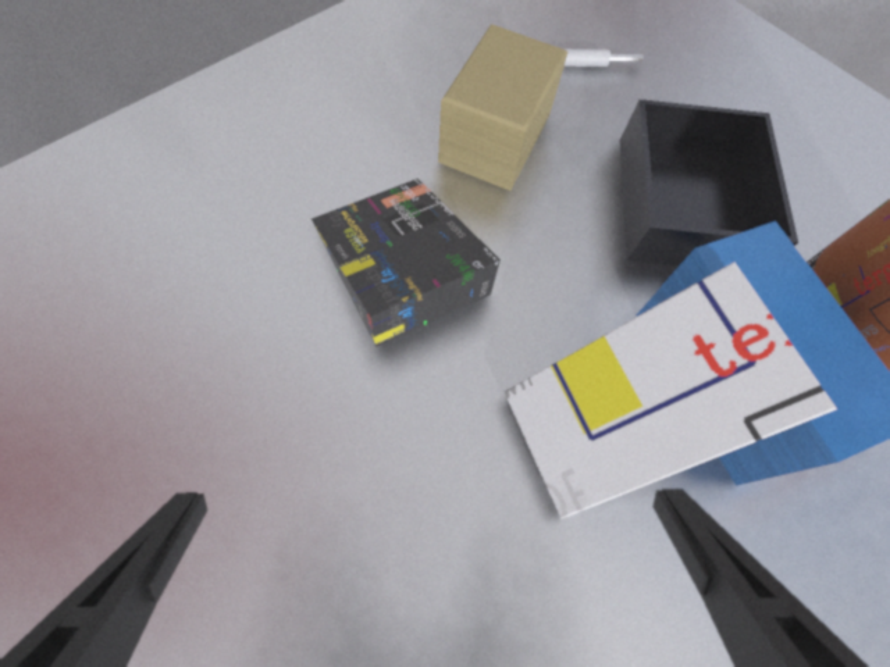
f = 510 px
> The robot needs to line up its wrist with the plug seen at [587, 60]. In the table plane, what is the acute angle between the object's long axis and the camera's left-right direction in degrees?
2
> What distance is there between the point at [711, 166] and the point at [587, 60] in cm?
8.0
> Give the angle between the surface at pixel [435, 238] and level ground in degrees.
22
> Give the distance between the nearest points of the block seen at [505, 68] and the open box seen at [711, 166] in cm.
3.4
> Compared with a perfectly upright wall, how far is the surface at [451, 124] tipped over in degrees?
0
